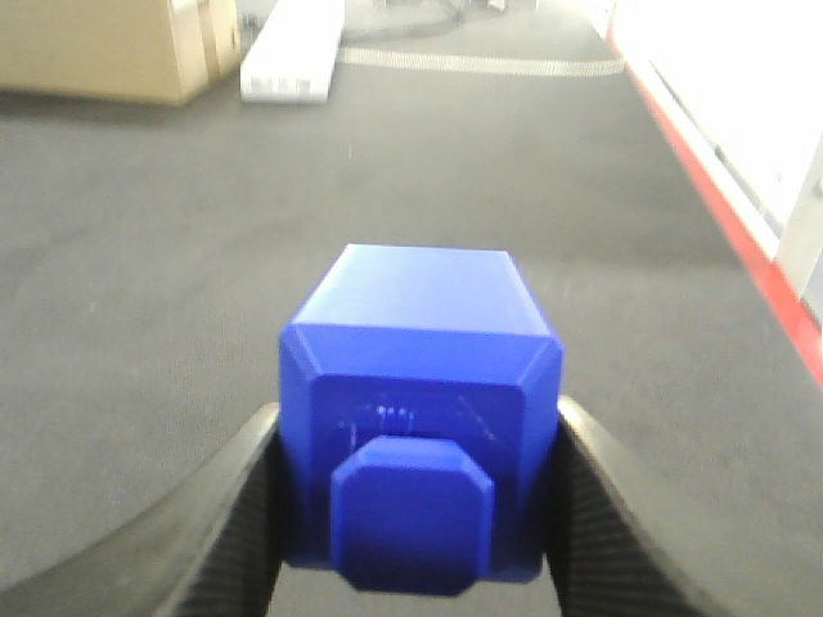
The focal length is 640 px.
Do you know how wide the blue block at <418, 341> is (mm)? 48 mm
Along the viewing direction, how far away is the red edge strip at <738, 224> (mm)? 731 mm
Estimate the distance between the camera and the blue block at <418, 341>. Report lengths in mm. 108 mm
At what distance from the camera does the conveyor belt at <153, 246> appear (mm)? 651 mm
